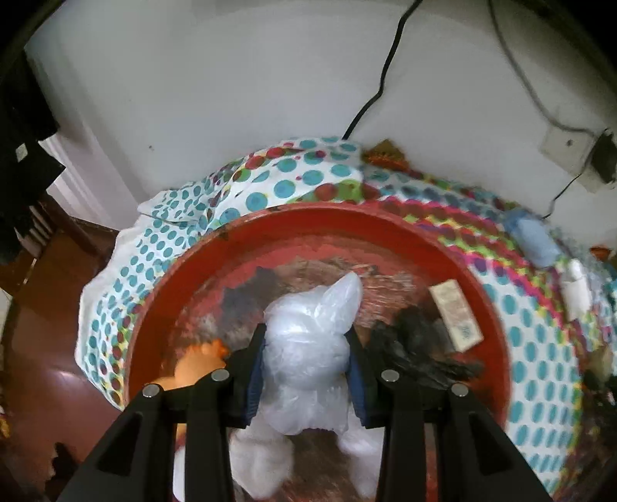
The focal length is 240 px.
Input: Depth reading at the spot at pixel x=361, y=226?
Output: approx. 8.8 inches
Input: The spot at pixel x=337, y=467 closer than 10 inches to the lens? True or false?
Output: true
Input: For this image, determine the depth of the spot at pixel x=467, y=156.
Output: approx. 10.0 inches
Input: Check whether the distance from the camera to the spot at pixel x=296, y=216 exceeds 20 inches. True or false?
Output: false
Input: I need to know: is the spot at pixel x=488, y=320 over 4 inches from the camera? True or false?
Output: true
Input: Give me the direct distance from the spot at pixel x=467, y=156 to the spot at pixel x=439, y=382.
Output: approx. 11.8 inches
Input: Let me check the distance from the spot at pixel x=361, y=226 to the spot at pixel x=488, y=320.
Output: approx. 5.9 inches
